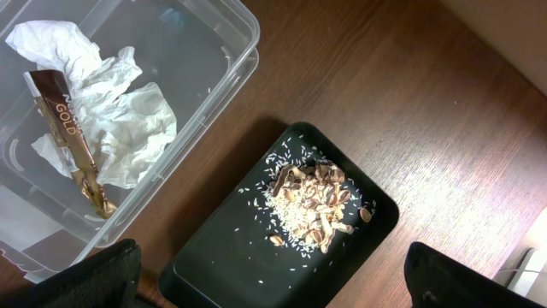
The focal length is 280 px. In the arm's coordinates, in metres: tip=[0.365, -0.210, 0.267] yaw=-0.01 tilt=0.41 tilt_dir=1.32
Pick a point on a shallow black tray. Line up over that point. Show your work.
Shallow black tray: at (228, 257)
Where the gripper would land: (250, 173)
Gap right in the picture ≈ -0.029 m
Gap up in the picture ≈ -0.114 m
Picture right, in the arm's axes = (cos(yaw), sin(yaw)) = (cos(-0.01), sin(-0.01)) = (1.000, -0.010)
Picture up, in the arm's axes = (-sin(yaw), cos(yaw)) = (0.010, 1.000)
Move = gap right · picture right + gap up · picture up = -0.029 · (1.000, -0.010) + (-0.114) · (0.010, 1.000) = (-0.030, -0.114) m
Target = tip + move = (0.365, -0.210) + (-0.030, -0.114) = (0.335, -0.324) m
Distance to move = √((-0.030)² + (-0.114)²) = 0.118 m
Lined up before moving (within 0.02 m)? 0.118 ≥ 0.02, so no
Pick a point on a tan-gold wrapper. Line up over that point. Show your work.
Tan-gold wrapper: at (46, 82)
Where the gripper would land: (250, 173)
Gap right in the picture ≈ -0.207 m
Gap up in the picture ≈ 0.098 m
Picture right, in the arm's axes = (cos(yaw), sin(yaw)) = (cos(-0.01), sin(-0.01)) = (1.000, -0.010)
Picture up, in the arm's axes = (-sin(yaw), cos(yaw)) = (0.010, 1.000)
Move = gap right · picture right + gap up · picture up = -0.207 · (1.000, -0.010) + 0.098 · (0.010, 1.000) = (-0.206, 0.100) m
Target = tip + move = (0.365, -0.210) + (-0.206, 0.100) = (0.159, -0.110) m
Distance to move = √((-0.206)² + 0.100²) = 0.229 m
Lined up before moving (within 0.02 m)? 0.229 ≥ 0.02, so no
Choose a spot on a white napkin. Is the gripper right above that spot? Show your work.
White napkin: at (128, 122)
Where the gripper would land: (250, 173)
Gap right in the picture ≈ -0.144 m
Gap up in the picture ≈ 0.062 m
Picture right, in the arm's axes = (cos(yaw), sin(yaw)) = (cos(-0.01), sin(-0.01)) = (1.000, -0.010)
Picture up, in the arm's axes = (-sin(yaw), cos(yaw)) = (0.010, 1.000)
Move = gap right · picture right + gap up · picture up = -0.144 · (1.000, -0.010) + 0.062 · (0.010, 1.000) = (-0.143, 0.063) m
Target = tip + move = (0.365, -0.210) + (-0.143, 0.063) = (0.222, -0.147) m
Distance to move = √((-0.143)² + 0.063²) = 0.156 m
Lined up (within 0.02 m)? 0.156 ≥ 0.02, so no
